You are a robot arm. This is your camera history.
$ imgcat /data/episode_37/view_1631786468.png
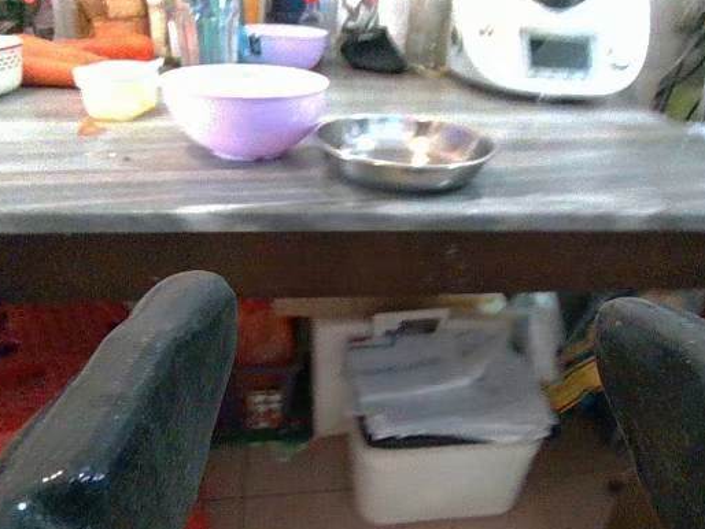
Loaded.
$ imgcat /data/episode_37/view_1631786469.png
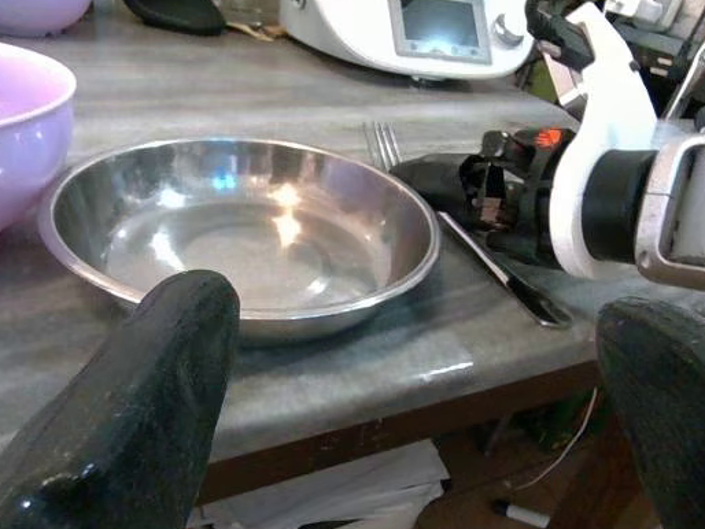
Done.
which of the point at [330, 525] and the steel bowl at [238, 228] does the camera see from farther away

the point at [330, 525]

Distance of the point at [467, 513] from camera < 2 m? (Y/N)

Y

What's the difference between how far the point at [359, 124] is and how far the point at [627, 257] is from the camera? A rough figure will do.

0.24 m

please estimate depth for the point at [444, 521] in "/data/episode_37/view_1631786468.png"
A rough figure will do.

0.98 m

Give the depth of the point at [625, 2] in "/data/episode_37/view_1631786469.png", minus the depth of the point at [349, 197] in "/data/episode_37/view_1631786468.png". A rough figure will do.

0.33 m

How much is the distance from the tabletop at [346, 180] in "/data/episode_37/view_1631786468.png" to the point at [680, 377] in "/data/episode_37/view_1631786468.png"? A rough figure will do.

0.39 m

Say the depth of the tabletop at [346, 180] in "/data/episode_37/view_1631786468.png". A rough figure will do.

0.45 m

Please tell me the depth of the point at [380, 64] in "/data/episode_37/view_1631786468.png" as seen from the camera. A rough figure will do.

0.88 m

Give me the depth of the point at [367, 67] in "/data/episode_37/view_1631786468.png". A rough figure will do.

0.88 m

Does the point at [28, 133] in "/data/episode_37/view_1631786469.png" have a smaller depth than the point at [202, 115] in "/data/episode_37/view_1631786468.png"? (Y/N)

Y

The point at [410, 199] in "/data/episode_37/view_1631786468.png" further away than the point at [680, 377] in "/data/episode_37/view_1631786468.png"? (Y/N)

Y

